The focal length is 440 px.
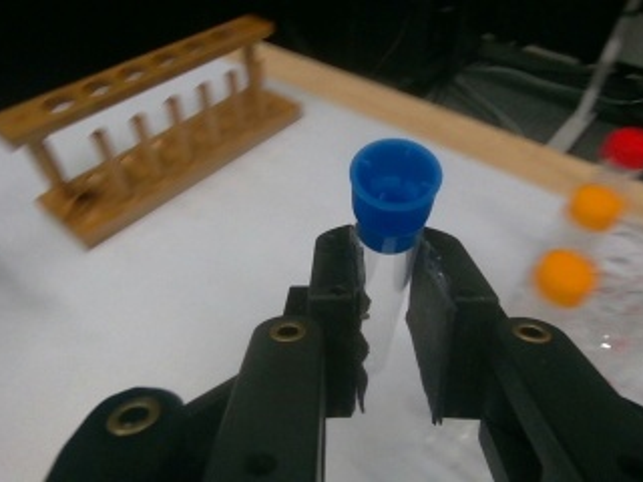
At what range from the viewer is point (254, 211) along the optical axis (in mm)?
356

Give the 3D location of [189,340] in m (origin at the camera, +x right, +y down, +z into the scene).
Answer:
(-0.082, 0.063, 0.277)

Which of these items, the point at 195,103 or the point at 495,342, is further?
the point at 195,103

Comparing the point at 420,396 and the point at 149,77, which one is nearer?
the point at 420,396

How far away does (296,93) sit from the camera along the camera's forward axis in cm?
48.7

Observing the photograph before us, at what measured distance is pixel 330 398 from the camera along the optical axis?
0.262 feet

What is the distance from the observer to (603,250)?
23.4cm

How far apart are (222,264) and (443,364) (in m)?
0.259

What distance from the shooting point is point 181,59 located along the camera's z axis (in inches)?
14.00

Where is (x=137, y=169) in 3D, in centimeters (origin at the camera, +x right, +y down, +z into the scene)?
(-15.2, -5.9, 36.8)

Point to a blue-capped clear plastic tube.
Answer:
(394, 197)

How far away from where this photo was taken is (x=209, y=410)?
0.066 m

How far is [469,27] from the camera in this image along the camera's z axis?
1561 mm

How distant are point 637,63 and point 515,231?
4.657 feet

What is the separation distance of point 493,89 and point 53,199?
5.610 ft

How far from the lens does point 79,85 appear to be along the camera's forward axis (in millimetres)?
324

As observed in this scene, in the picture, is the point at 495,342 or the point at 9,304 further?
the point at 9,304

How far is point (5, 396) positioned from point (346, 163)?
29.5cm
